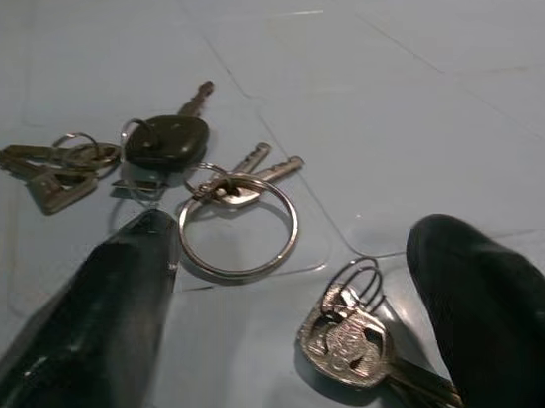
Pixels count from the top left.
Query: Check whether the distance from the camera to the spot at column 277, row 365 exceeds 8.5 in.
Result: Nope.
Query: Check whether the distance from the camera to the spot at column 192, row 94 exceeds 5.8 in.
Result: Yep.
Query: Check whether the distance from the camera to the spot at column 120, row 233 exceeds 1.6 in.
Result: Yep.
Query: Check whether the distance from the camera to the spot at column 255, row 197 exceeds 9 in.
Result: Nope.
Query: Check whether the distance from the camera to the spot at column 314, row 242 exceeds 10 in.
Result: Nope.
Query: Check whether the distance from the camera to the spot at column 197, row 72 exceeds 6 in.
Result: Yep.
